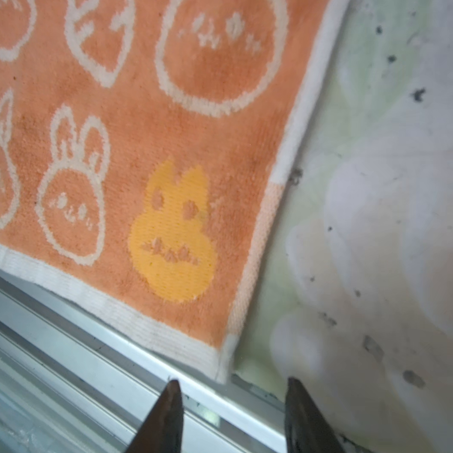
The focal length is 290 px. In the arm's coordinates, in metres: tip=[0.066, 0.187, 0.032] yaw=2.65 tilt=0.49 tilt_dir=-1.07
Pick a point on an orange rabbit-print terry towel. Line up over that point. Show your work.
Orange rabbit-print terry towel: pixel (85, 100)
Where the gripper would land: (255, 351)
Offset right in the picture ≈ -0.081 m
Offset up in the picture ≈ 0.095 m
Picture right, in the arm's axes = (cos(yaw), sin(yaw)) = (cos(2.65), sin(2.65)) = (-0.882, 0.472)
Picture up, in the arm's axes = (-sin(yaw), cos(yaw)) = (-0.472, -0.882)
Move = offset right · picture right + offset up · picture up = -0.081 · (-0.882, 0.472) + 0.095 · (-0.472, -0.882) = (0.027, -0.122) m
New position = tip + move = (0.066, 0.187) + (0.027, -0.122) = (0.093, 0.065) m
Length of the move = √(0.027² + (-0.122)²) = 0.125 m
Lined up before moving (within 0.02 m)? 0.125 ≥ 0.02, so no
